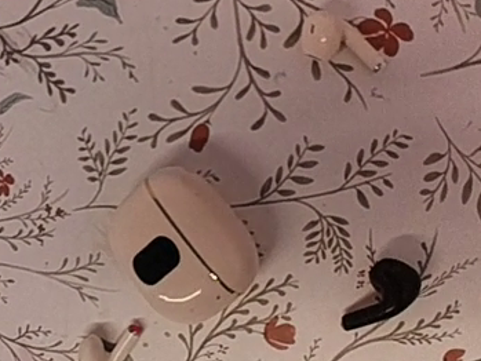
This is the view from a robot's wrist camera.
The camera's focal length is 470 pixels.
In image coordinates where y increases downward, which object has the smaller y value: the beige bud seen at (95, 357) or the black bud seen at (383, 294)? the black bud
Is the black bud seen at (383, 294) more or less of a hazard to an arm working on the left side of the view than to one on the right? less
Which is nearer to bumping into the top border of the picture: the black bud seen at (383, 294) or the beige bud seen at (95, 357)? the black bud
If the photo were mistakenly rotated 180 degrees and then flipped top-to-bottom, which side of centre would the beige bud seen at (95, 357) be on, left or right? right
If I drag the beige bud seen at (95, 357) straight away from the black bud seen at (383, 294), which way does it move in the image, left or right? left
